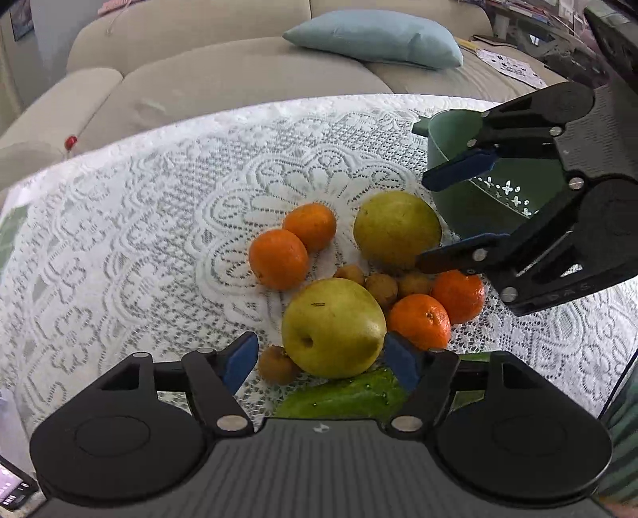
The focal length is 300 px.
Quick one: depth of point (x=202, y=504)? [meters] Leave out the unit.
0.036

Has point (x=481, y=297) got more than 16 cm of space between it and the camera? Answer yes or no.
yes

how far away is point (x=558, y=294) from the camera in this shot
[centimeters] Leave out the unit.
9.1

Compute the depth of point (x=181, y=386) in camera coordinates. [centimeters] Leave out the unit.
8.7

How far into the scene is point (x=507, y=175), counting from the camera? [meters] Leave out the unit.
0.317

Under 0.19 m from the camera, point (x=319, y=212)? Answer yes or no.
no

